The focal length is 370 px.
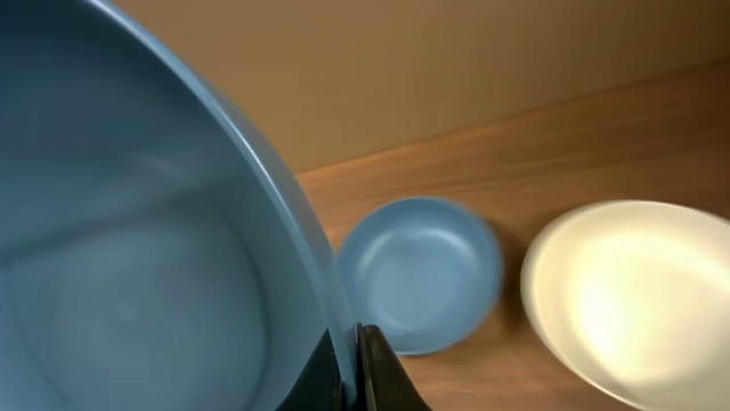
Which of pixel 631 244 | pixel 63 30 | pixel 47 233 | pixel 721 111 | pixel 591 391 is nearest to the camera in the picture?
pixel 63 30

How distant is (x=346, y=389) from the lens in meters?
0.067

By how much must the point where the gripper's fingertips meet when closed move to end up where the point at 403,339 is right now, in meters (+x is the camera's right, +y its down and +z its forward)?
(0.048, 0.122, 0.334)

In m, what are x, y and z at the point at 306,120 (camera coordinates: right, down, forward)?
(-0.088, -0.133, 0.588)

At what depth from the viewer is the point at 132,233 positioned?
13.0cm

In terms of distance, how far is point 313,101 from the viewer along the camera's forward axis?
560mm

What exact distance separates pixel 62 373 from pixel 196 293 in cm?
6.3

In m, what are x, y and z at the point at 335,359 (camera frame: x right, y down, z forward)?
(-0.005, 0.030, 0.071)

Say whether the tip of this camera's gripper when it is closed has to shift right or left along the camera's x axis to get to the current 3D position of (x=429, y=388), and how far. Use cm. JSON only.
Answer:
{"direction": "right", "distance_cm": 7.2}

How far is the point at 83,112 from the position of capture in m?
0.115

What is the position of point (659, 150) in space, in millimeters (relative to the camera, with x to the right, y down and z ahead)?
(367, -66, 450)

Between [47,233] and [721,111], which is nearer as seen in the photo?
[47,233]

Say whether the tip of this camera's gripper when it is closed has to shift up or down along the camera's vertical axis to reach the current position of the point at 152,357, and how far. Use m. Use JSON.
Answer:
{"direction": "down", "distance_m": 0.022}

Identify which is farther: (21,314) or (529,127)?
(529,127)

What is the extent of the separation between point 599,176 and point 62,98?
0.521 m

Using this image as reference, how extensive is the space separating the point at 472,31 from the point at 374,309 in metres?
0.376

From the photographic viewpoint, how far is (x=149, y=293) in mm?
134

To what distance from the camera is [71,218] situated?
12.9cm

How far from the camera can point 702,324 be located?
33.6 centimetres

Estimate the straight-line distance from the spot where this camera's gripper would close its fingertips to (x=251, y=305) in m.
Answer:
0.048

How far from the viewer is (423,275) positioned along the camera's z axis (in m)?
0.467

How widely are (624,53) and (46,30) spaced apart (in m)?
0.609

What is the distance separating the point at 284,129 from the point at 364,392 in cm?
57.3

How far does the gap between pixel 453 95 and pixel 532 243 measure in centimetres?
24.5

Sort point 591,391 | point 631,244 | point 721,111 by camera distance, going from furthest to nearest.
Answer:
1. point 721,111
2. point 631,244
3. point 591,391

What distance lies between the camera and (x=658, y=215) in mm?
383

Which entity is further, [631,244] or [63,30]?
[631,244]
